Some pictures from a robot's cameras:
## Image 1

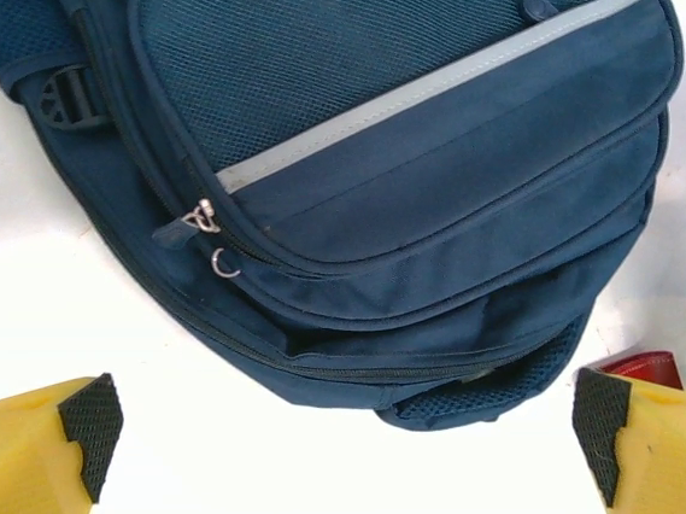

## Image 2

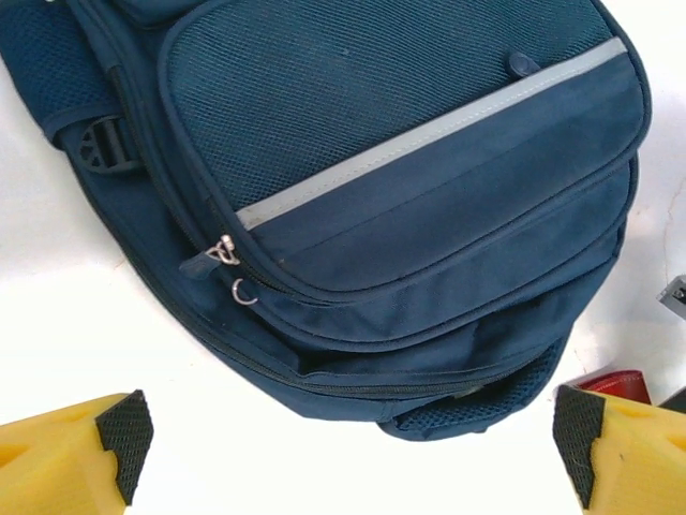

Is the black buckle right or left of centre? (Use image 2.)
left
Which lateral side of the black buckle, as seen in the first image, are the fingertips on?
right
